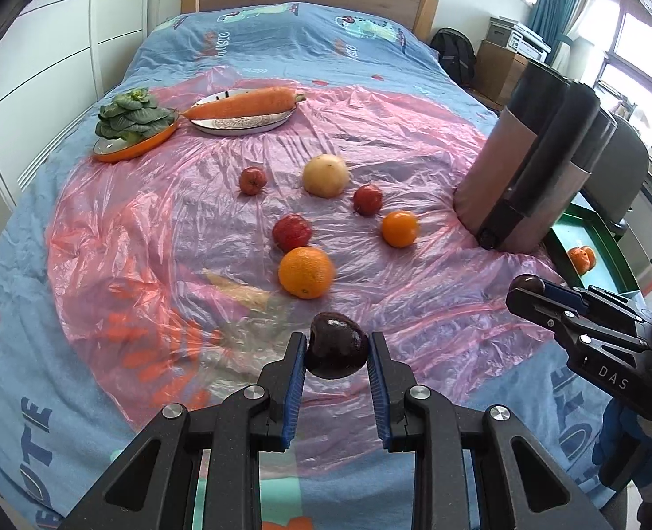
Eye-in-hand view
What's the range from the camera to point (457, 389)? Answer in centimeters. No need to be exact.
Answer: Maybe 19 cm.
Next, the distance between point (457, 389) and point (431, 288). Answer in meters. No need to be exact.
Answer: 0.10 m
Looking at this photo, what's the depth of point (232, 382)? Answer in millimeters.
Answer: The depth is 176 mm.
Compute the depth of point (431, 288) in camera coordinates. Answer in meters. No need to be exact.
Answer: About 0.24 m.
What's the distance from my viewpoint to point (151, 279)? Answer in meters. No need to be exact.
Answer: Somewhere near 0.21 m.
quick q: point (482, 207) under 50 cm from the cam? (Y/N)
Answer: Y
